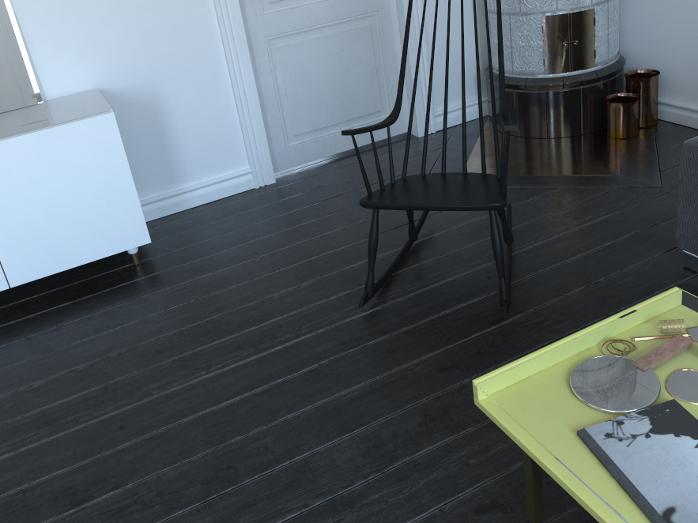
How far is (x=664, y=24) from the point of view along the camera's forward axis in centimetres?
356

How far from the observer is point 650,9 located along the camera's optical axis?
3.60 meters

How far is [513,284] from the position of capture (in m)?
2.60

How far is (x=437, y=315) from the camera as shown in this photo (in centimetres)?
249

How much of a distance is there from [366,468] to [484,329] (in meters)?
0.69

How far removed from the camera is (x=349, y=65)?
3.83m

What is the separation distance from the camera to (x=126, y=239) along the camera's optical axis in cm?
303

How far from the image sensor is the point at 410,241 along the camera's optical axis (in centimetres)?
291

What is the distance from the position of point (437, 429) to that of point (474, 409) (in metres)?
0.13

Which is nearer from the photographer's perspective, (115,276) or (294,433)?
(294,433)

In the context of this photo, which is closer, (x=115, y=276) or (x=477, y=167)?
(x=115, y=276)

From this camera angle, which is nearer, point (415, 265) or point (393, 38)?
point (415, 265)

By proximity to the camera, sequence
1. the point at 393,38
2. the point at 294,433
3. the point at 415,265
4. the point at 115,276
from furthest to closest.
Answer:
1. the point at 393,38
2. the point at 115,276
3. the point at 415,265
4. the point at 294,433

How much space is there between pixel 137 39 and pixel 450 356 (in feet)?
7.03

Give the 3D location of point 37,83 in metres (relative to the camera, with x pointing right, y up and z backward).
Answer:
(-1.44, 0.82, -3.12)

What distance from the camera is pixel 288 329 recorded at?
2545mm

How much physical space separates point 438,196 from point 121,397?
1265 mm

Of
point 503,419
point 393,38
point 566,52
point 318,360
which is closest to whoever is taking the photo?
point 503,419

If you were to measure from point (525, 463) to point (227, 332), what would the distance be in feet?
4.25

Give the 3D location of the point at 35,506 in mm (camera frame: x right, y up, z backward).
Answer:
(-864, -669, -1976)

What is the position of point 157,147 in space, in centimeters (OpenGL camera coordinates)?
(-98, 58, -349)

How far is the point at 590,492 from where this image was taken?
1312 mm

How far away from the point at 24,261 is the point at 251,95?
1393mm
